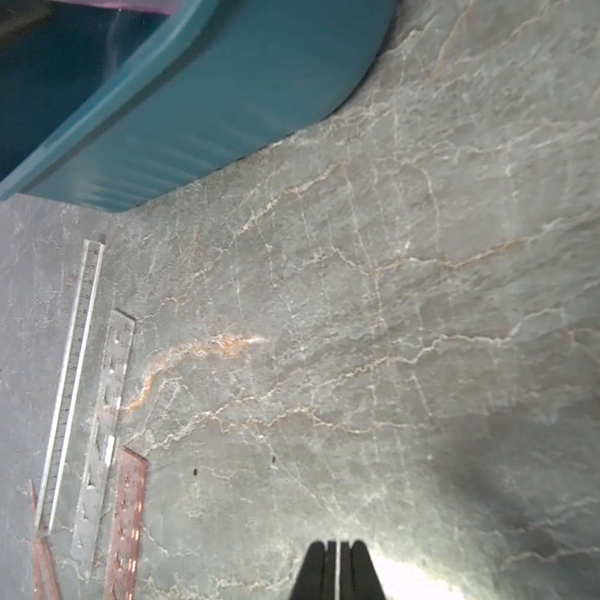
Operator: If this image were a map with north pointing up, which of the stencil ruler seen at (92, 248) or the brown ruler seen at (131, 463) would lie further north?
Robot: the stencil ruler
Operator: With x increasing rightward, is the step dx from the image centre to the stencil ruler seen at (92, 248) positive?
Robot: no
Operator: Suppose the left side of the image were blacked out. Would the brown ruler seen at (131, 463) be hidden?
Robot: yes
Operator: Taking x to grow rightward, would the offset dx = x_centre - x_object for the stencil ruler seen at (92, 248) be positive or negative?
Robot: positive
